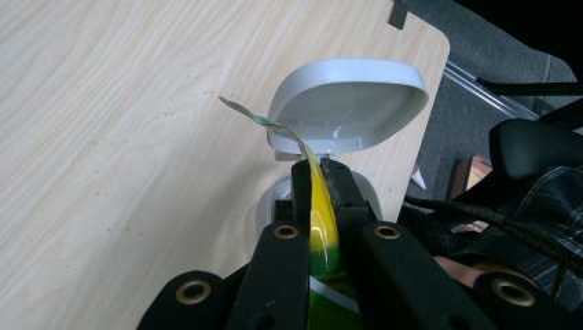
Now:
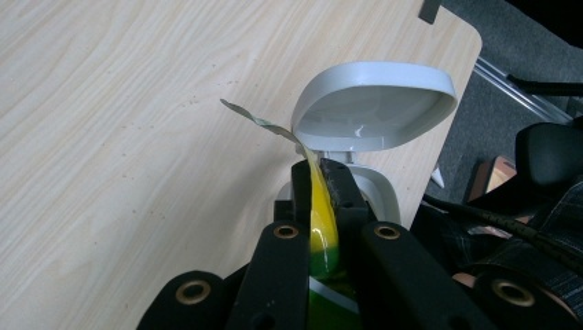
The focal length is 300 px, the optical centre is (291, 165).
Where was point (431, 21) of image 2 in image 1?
[400, 26]
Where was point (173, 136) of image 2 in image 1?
[149, 150]
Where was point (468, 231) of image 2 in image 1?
[451, 230]
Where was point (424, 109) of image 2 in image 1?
[398, 106]
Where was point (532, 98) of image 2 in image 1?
[501, 99]
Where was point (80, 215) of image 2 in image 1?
[49, 237]
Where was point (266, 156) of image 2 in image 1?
[245, 165]
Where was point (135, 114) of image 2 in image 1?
[107, 129]
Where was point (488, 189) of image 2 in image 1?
[468, 187]
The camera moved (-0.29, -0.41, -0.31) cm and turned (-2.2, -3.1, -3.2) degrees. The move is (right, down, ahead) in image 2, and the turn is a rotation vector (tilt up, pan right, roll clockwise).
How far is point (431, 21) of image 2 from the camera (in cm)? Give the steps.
Match in image 1: (400, 26)
Lens distortion: small
Without the rotation = (400, 26) rotated by (2.2, 3.1, 3.2) degrees = (429, 15)
Parallax in y = 15 - 21 = -6 px, too small to triangulate
Estimated depth ≈ 37.9 cm
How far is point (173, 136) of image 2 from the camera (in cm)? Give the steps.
Match in image 1: (149, 150)
Lens distortion: small
Without the rotation = (149, 150) rotated by (2.2, 3.1, 3.2) degrees = (169, 132)
Parallax in x = 169 - 173 = -4 px, too small to triangulate
Estimated depth ≈ 27.7 cm
